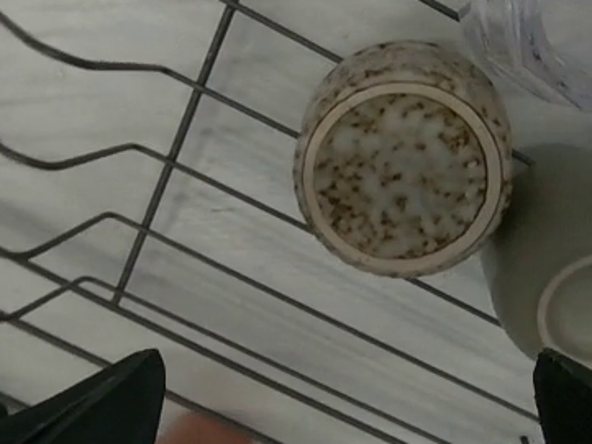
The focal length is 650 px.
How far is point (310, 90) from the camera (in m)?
0.241
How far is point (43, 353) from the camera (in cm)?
30.6
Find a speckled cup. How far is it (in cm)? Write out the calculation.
Pixel: (404, 149)
Edge pixels: (402, 43), (402, 276)
Size in the image = 276 - 43 = 233 px
Physical size: about 6.9 cm
Distance from the camera = focal length * physical size / size in the image = 650 * 6.9 / 233 = 19.2 cm
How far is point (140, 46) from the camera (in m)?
0.240
